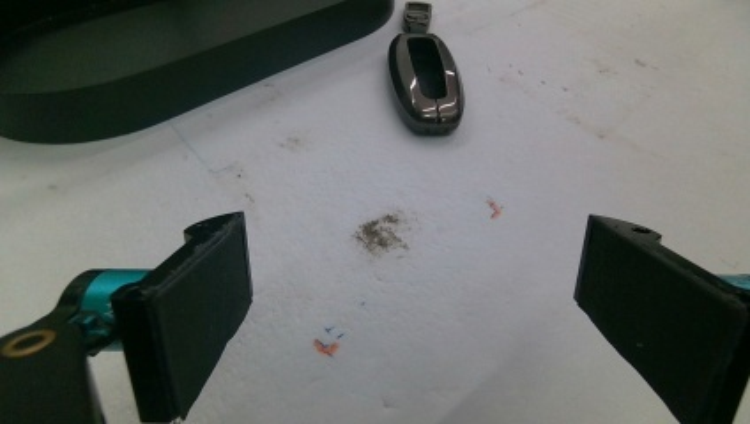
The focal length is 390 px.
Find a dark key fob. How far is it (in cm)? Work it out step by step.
Location: (425, 78)
Edge pixels: (394, 91), (459, 75)
Size in pixels = √((459 - 394)² + (91 - 75)²) = 67 px
Actual size ≈ 4.0 cm
Depth = focal length · actual size / size in pixels = 390 · 4.0 / 67 = 23.3 cm
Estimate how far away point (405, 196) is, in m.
0.187
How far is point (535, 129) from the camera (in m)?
0.222
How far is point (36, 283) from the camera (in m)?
0.151
